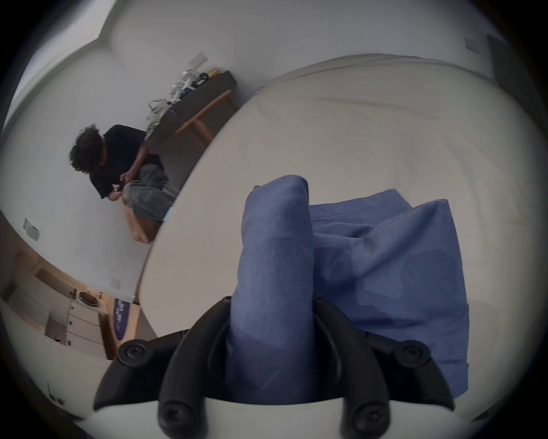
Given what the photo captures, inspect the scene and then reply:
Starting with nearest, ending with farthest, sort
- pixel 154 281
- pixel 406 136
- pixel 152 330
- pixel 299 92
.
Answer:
pixel 406 136 < pixel 152 330 < pixel 154 281 < pixel 299 92

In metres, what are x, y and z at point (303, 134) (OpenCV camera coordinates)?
(0.063, -0.187, 0.318)

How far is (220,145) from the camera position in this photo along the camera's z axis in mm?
509

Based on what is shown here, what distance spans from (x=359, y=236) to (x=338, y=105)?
1.219 ft

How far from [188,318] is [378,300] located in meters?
0.27

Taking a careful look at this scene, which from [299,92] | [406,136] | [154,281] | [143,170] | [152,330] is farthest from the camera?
[143,170]

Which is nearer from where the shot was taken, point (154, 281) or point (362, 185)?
point (362, 185)

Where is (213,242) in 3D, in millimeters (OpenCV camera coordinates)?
(-106, 40, 272)

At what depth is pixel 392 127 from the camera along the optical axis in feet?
0.71

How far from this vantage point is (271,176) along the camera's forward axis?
289 millimetres

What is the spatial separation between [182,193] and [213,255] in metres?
0.31

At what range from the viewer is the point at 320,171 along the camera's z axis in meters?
0.24

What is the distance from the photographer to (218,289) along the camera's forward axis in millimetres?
218

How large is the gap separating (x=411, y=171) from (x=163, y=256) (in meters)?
0.52

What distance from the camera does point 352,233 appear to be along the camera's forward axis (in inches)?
5.84

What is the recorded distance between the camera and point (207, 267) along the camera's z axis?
249 mm

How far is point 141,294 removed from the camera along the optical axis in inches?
12.51

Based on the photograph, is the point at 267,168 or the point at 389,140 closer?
the point at 389,140

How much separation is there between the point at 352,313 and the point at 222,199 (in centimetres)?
30.2

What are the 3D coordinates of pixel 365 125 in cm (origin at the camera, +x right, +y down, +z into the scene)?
(17.9, -18.6, 25.0)

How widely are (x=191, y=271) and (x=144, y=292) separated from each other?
226 millimetres

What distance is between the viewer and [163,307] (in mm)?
254

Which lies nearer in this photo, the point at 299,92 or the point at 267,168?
the point at 267,168
